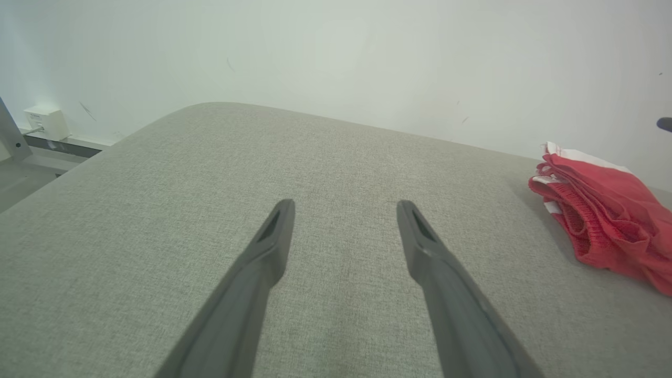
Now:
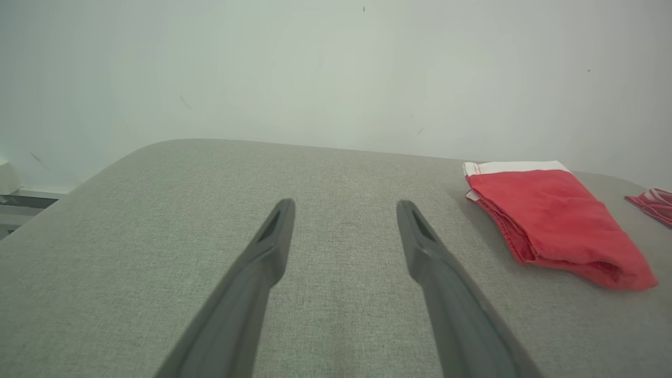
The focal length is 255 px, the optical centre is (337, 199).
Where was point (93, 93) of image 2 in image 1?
[142, 49]
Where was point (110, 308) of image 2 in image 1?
[158, 254]
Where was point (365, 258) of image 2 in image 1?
hidden
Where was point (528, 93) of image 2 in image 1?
[593, 90]
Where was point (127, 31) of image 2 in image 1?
out of view
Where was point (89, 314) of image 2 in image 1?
[138, 257]
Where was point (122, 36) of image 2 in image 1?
out of view
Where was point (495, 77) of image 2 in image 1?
[560, 68]
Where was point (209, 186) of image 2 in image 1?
[254, 149]
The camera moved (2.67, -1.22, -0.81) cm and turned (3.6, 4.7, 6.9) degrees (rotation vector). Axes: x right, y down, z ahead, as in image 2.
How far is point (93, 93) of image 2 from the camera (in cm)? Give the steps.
In image 1: (142, 49)
Lens distortion: too large to triangulate
Depth: about 58.4 cm
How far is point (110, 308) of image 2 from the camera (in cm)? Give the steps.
In image 1: (158, 254)
Lens distortion: too large to triangulate
Depth: about 18.4 cm
